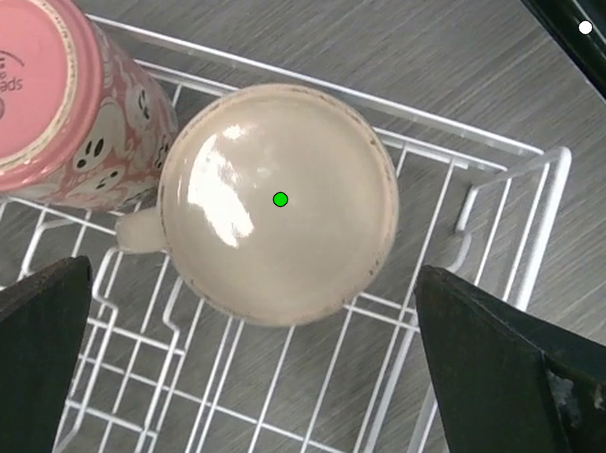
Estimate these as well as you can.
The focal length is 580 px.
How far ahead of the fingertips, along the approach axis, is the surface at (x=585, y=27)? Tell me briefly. 233 mm ahead.
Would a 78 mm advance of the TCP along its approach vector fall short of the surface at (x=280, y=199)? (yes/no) No
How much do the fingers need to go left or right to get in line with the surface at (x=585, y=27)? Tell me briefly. Best guess: 205 mm right.
